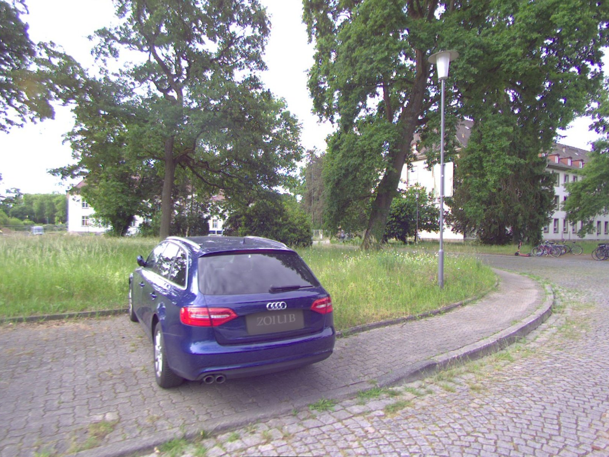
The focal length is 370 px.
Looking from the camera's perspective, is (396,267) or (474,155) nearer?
(396,267)

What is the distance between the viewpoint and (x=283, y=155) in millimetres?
42822

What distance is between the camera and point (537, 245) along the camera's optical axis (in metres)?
28.8

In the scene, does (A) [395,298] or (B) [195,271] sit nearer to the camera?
(B) [195,271]

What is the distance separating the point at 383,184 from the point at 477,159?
18.3ft

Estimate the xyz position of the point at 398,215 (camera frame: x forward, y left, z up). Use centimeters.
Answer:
(4080, -999, 133)

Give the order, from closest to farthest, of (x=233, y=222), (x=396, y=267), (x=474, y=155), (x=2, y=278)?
(x=2, y=278) → (x=396, y=267) → (x=474, y=155) → (x=233, y=222)

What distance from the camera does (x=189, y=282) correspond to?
338cm

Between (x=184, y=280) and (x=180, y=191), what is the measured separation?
137ft

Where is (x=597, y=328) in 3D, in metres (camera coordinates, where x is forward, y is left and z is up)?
(6.43, -4.82, -1.58)

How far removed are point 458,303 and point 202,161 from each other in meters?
19.8

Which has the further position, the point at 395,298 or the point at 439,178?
the point at 439,178

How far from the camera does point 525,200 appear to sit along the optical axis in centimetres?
3400

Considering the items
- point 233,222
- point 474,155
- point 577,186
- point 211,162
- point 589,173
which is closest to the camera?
point 474,155

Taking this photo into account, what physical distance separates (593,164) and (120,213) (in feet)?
176

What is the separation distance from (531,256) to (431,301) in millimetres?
20554

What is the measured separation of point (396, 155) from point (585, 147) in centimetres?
3135

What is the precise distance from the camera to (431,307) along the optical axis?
281 inches

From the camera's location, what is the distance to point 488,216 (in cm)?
3516

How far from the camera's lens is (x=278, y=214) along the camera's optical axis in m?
27.0

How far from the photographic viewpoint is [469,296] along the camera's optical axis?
848 cm

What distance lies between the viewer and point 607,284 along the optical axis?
467 inches

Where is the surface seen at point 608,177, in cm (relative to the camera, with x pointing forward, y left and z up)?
(4162, -3220, 523)
